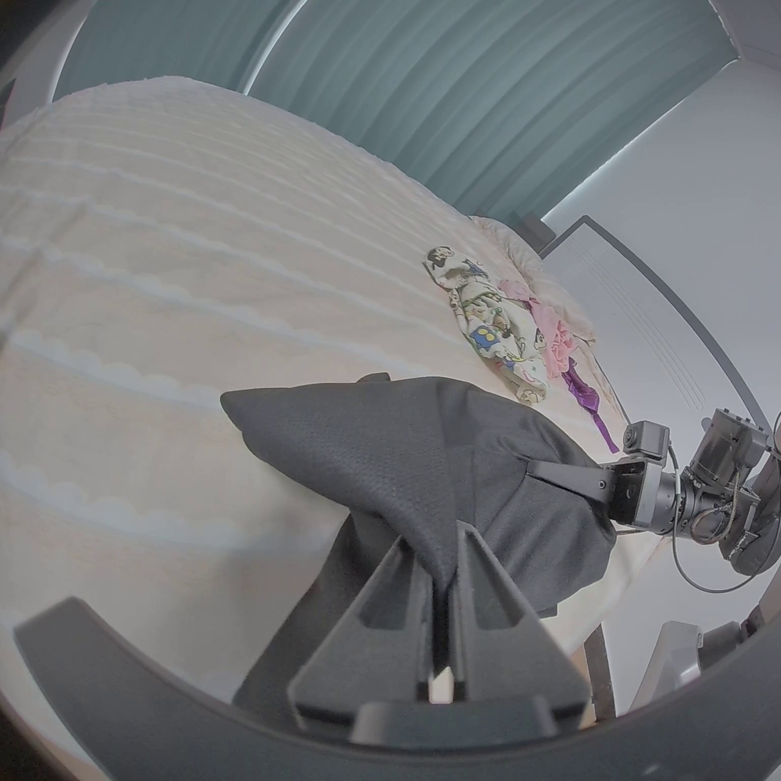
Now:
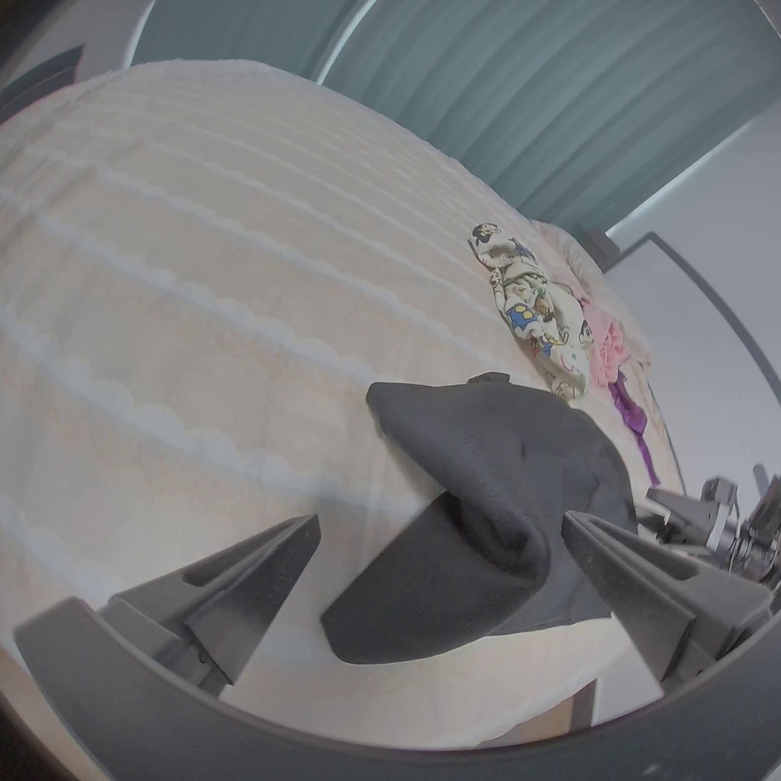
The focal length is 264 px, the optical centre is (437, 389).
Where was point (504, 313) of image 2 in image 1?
[468, 336]
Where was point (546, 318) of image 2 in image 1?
[504, 334]
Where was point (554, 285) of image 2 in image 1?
[508, 302]
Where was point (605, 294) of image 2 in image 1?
[547, 285]
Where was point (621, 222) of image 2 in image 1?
[555, 207]
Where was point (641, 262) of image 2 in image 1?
[577, 246]
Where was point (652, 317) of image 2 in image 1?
[592, 297]
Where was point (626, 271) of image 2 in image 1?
[562, 254]
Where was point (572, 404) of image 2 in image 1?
[532, 405]
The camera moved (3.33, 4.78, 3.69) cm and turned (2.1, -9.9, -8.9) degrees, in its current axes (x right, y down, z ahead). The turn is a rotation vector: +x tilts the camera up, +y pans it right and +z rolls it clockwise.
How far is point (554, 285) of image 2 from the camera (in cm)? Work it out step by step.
Same point in image 1: (508, 302)
Lens distortion: too large to triangulate
Depth by eye ≈ 35.2 cm
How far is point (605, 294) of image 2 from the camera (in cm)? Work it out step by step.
Same point in image 1: (547, 285)
Lens distortion: too large to triangulate
Depth by eye ≈ 74.7 cm
